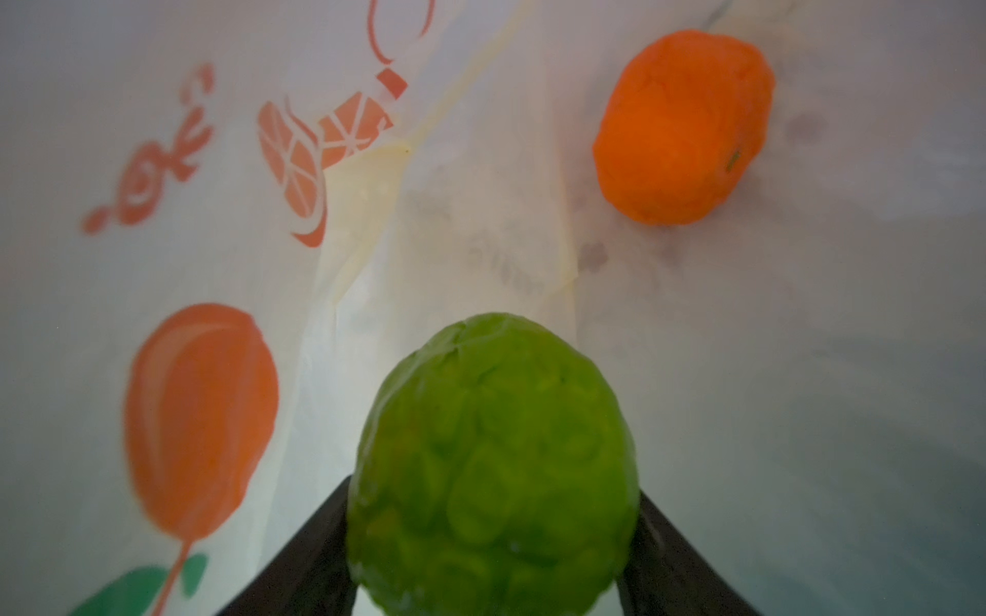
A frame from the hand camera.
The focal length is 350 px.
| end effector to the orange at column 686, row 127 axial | 77 mm |
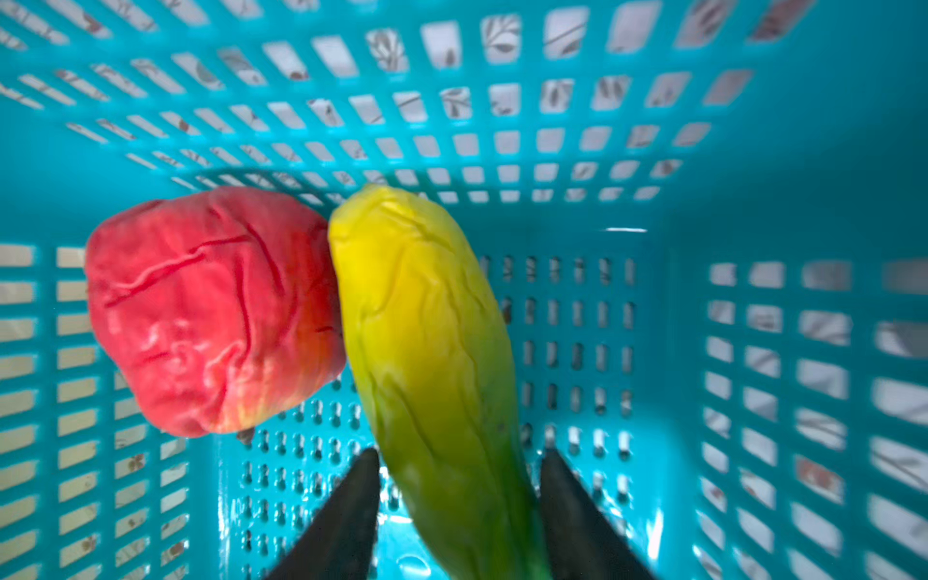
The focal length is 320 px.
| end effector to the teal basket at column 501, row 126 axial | 26 mm |
